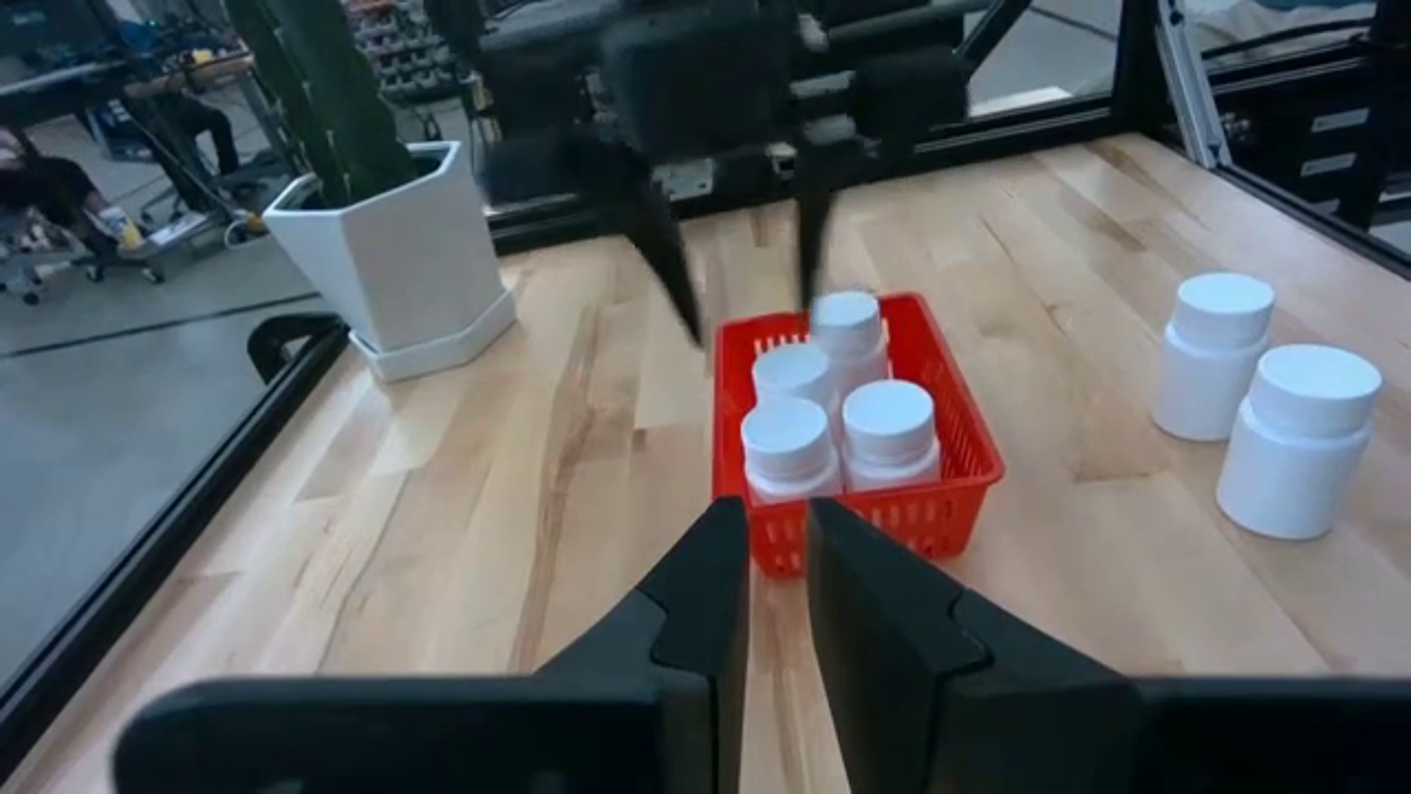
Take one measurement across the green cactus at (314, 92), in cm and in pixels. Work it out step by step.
True size ≈ 6.1 cm
Edges: (282, 108), (367, 66)
Size in the image = √((367 − 282)² + (108 − 66)²) = 95 px
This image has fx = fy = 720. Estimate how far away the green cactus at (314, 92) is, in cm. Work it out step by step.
Distance from the camera = focal length × true size ÷ size in the image = 720 × 6.1 ÷ 95 = 46.2 cm
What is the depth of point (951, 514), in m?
0.284
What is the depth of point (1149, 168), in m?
0.572
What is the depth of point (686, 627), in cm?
6.6
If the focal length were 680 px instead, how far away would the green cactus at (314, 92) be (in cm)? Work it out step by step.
Distance from the camera = focal length × true size ÷ size in the image = 680 × 6.1 ÷ 95 = 43.7 cm
